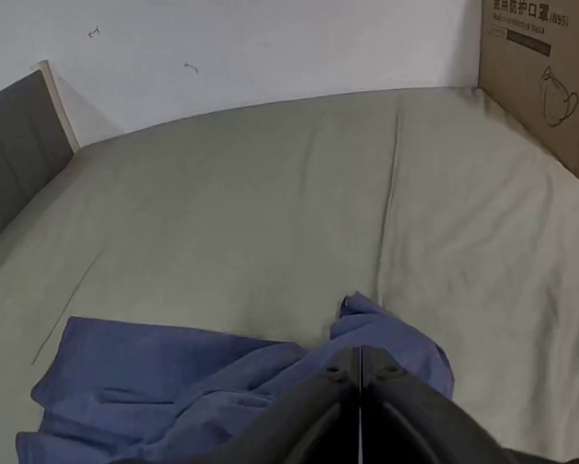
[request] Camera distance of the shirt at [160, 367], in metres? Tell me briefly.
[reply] The shirt at [160, 367] has a depth from the camera of 0.351 metres.
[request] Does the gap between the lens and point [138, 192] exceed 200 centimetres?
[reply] no
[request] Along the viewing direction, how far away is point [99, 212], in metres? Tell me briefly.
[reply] The camera sees point [99, 212] at a depth of 0.678 metres.
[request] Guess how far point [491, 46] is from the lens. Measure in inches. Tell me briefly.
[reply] Point [491, 46] has a depth from the camera of 28.9 inches.
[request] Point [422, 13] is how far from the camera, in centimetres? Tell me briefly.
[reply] Looking through the camera, point [422, 13] is about 78.5 centimetres away.
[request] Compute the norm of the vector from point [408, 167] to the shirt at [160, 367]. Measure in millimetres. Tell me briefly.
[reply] A straight line from point [408, 167] to the shirt at [160, 367] would be 506 millimetres long.
